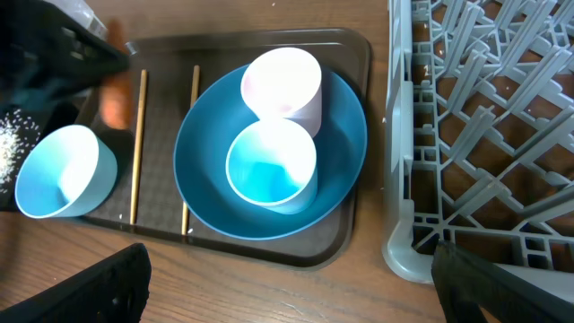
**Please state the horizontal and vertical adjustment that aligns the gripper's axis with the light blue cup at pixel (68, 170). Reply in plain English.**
You'd move 11.7in left and 4.2in down.

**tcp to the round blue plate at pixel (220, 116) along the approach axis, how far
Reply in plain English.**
I'd say 10.4in.

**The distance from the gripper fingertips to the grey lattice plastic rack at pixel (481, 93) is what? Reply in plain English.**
12.1in.

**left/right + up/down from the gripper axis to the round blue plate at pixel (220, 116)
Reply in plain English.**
It's 3.1in left and 1.0in down.

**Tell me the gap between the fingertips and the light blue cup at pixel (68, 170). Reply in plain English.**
My estimate: 16.6in.

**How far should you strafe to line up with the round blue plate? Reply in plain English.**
Something like 3.1in left.

